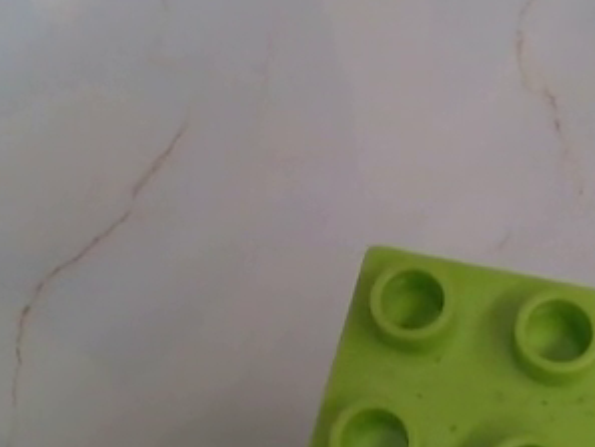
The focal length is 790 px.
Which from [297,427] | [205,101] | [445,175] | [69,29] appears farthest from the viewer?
[69,29]

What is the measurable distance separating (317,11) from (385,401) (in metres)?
0.19

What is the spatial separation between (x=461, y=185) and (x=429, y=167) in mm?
11

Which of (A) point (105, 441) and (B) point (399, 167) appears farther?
(B) point (399, 167)

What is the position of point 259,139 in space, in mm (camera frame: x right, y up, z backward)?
(-10, 24, -232)

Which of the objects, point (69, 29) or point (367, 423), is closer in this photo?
point (367, 423)

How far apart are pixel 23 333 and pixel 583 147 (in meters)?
0.16

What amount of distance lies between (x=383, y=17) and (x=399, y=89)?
2.8cm

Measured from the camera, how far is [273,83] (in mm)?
241

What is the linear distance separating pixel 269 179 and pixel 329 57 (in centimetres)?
4.5

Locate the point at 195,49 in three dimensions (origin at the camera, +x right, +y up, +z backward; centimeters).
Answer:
(-3.1, 5.4, -25.2)

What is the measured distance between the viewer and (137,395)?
20.2cm

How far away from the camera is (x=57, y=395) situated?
206 millimetres

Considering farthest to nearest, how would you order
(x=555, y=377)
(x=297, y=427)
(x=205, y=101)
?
(x=205, y=101)
(x=297, y=427)
(x=555, y=377)

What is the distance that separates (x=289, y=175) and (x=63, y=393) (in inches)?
3.29

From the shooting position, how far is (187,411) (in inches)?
7.78

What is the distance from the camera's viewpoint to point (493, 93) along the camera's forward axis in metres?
0.23

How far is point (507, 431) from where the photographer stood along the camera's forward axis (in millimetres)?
82

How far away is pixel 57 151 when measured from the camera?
243 mm

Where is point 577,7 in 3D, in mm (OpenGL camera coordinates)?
(85, 66, -235)

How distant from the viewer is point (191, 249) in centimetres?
21.9

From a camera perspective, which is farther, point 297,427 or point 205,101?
point 205,101

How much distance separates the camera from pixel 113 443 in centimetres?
19.7
